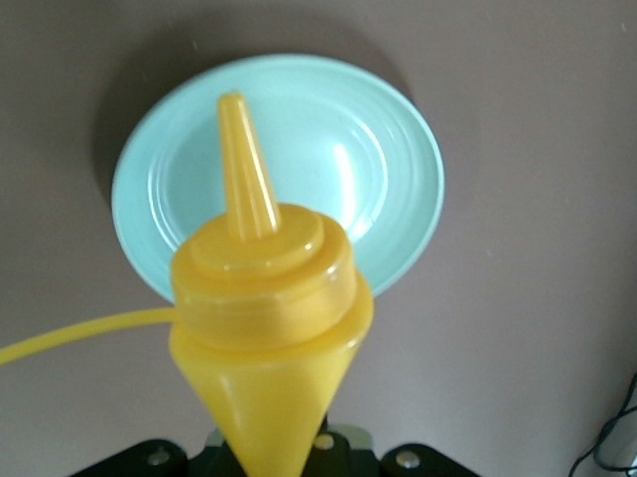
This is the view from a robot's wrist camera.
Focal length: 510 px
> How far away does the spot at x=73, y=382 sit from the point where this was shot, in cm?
41.3 cm
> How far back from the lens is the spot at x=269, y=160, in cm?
30.6 cm
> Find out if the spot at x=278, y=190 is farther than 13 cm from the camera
Yes
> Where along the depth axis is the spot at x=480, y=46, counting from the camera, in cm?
29.1 cm
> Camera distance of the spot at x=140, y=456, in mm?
112 mm
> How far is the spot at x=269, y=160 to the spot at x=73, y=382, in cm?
25.4 cm
